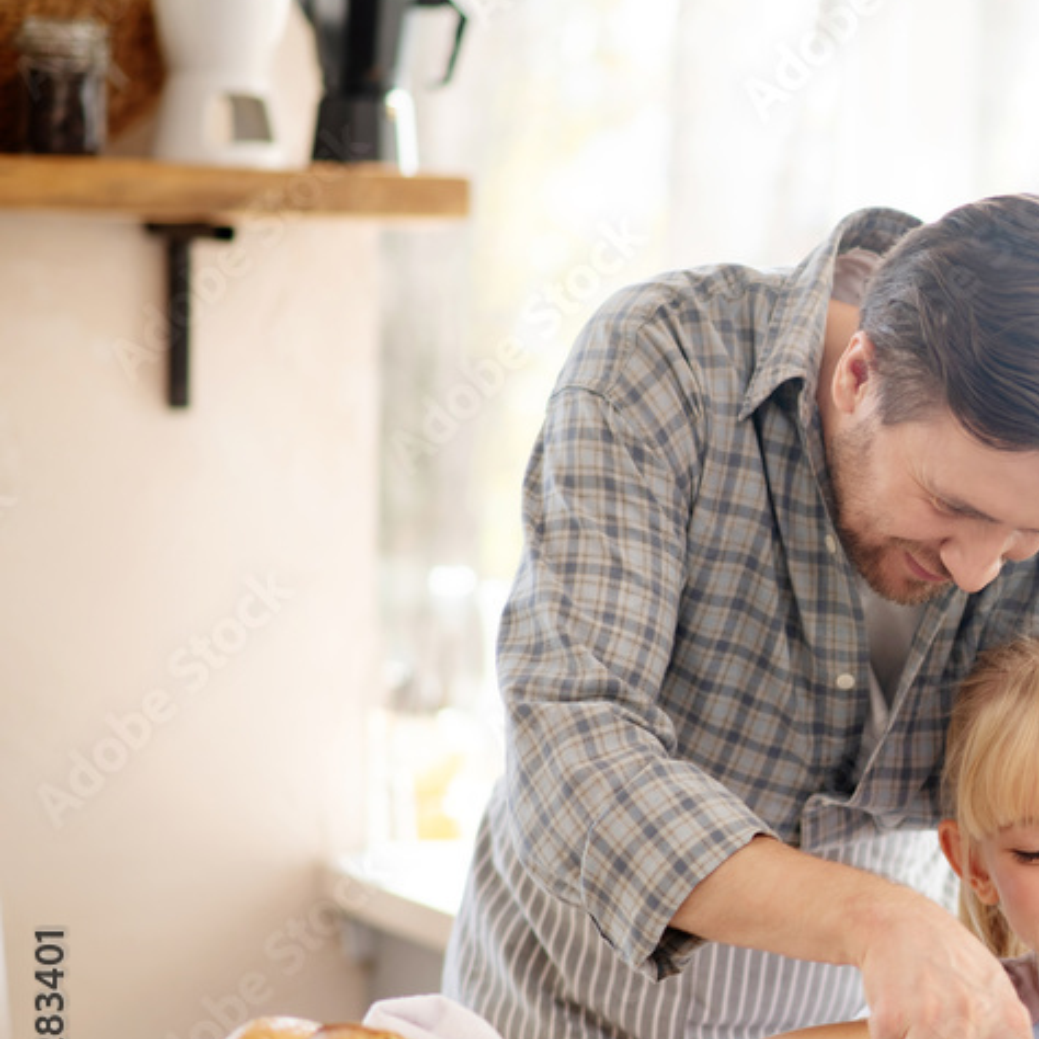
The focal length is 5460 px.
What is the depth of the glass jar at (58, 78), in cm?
391.2
